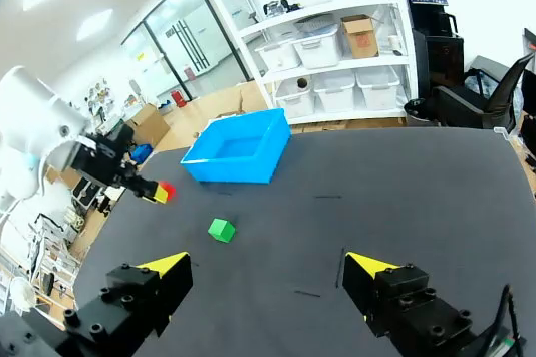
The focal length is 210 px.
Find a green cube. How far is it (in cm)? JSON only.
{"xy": [223, 232], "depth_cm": 34.3}
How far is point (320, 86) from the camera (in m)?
1.469
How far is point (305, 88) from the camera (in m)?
1.438
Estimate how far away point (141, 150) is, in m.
2.741
